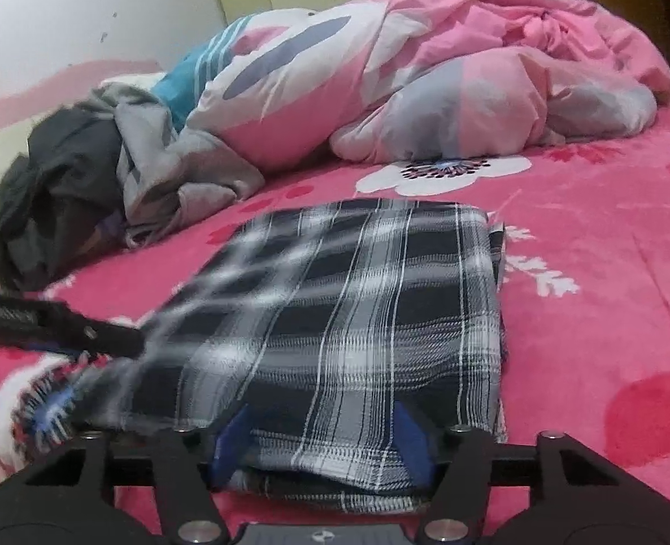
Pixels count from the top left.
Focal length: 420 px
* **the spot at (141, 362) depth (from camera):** 222 mm.
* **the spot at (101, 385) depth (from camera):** 221 mm.
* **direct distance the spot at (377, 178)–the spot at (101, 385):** 461 mm.
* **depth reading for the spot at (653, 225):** 274 mm.
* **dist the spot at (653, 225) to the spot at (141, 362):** 387 mm.
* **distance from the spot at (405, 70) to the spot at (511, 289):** 498 mm.
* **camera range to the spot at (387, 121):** 597 mm.
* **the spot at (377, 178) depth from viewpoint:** 585 mm.
